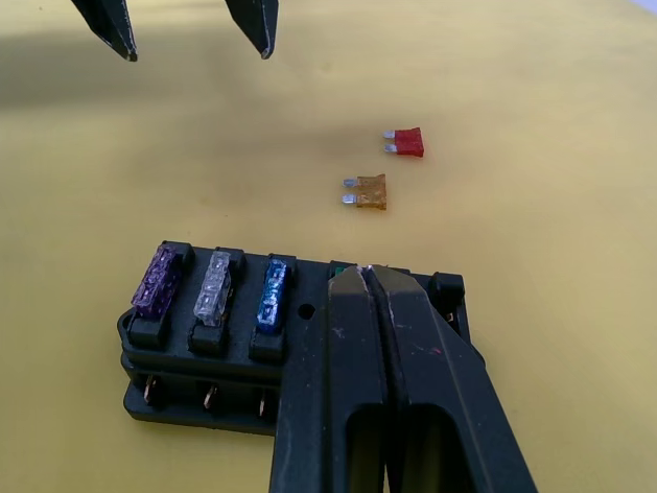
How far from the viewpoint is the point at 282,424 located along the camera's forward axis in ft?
0.187

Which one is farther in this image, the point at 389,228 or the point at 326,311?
the point at 389,228

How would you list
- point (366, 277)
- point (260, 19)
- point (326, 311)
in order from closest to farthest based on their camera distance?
point (326, 311), point (366, 277), point (260, 19)

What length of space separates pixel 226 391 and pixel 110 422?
0.126 ft

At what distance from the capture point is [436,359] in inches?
2.45

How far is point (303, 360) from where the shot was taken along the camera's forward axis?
6.5 centimetres

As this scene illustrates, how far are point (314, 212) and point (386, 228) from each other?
0.101 ft

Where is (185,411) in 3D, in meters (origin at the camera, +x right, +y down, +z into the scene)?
(-0.039, 0.045, 0.112)

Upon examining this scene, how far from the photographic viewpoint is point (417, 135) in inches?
7.95

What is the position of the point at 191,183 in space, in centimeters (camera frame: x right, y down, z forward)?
(-5.8, -2.7, 17.6)

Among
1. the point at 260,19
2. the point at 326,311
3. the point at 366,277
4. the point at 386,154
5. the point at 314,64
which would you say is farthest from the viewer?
the point at 314,64

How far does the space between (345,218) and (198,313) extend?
85 mm

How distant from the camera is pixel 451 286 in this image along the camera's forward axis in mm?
118

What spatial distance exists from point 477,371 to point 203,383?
2.85 inches

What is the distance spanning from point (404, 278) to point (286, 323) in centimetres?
3.6

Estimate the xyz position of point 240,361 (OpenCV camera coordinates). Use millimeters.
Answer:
(-22, 29, 101)

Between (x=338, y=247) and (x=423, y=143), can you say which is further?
(x=423, y=143)

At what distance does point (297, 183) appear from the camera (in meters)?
0.182

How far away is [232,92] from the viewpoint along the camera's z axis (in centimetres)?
21.9

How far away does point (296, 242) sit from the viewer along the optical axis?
0.162 m

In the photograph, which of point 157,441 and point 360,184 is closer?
point 157,441

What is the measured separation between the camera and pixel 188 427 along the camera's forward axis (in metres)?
0.118

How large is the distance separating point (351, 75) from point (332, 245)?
12.9cm
